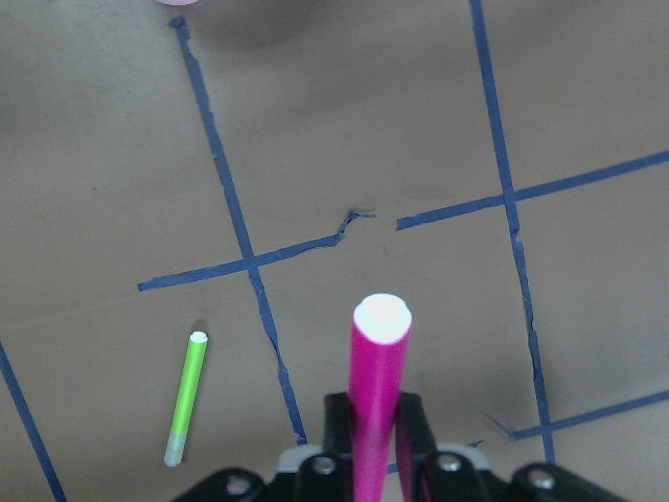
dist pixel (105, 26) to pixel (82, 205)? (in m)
0.147

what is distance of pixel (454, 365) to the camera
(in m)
0.464

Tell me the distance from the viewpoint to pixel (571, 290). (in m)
0.456

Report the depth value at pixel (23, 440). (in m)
0.450

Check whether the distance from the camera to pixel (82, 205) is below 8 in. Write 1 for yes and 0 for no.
0

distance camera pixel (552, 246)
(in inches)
17.6

